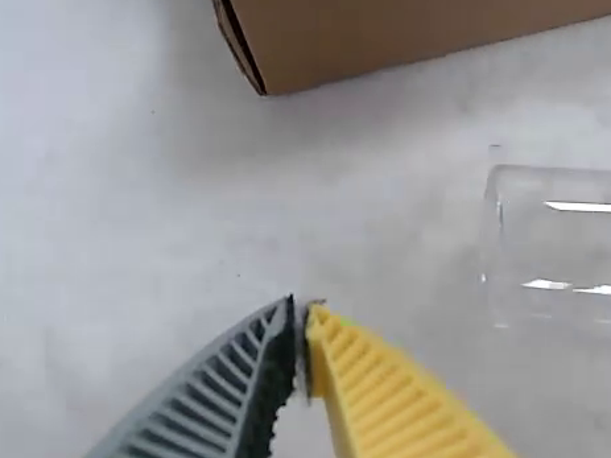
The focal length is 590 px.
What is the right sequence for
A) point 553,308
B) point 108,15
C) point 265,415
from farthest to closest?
point 108,15, point 553,308, point 265,415

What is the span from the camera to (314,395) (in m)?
0.132

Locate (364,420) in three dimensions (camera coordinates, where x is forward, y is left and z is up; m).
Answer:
(0.102, -0.010, -0.033)

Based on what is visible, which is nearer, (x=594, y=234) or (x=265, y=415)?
(x=265, y=415)

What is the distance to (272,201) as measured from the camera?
18.8 centimetres

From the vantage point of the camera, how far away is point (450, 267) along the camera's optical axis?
0.553ft

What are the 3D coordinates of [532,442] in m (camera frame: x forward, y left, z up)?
(0.146, -0.056, -0.053)

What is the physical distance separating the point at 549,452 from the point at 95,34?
21.3 centimetres

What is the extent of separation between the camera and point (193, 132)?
0.206 meters

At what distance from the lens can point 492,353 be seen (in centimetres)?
15.6

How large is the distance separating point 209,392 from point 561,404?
0.093 m

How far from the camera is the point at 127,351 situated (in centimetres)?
18.0

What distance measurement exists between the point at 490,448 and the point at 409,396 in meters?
0.018

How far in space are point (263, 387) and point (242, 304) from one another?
0.067 meters

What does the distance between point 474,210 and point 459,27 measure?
66 mm

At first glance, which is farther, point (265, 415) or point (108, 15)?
point (108, 15)

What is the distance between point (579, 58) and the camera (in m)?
0.187

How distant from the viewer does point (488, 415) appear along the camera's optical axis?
0.495 ft

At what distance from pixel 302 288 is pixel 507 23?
0.111 meters

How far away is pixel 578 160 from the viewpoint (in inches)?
6.80

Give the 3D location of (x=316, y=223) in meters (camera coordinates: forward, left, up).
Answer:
(0.181, -0.003, 0.002)

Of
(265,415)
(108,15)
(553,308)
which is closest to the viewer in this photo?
(265,415)

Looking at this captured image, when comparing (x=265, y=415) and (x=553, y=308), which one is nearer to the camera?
(x=265, y=415)
